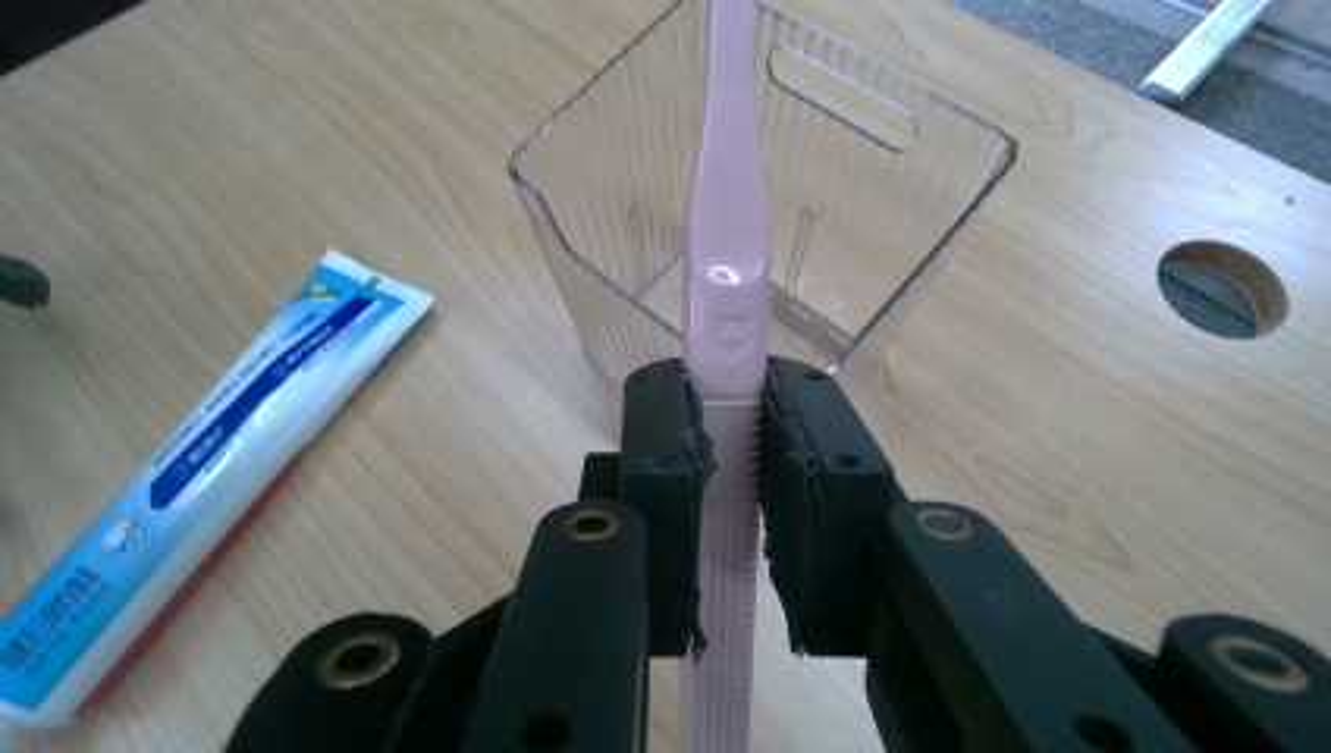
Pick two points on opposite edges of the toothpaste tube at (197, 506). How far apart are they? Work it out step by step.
Real span ~ 3.8 cm
Edge pixels: (149, 464), (233, 538)
Apparent span = sqrt((233 - 149)**2 + (538 - 464)**2) = 112 px
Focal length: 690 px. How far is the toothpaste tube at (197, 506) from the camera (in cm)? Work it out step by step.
Depth = focal length * real span / apparent span = 690 * 3.8 / 112 = 23.4 cm
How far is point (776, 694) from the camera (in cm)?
22.4
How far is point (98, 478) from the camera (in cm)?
27.1
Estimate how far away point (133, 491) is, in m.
0.233
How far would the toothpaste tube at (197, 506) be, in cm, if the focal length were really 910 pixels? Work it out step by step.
Depth = focal length * real span / apparent span = 910 * 3.8 / 112 = 30.9 cm
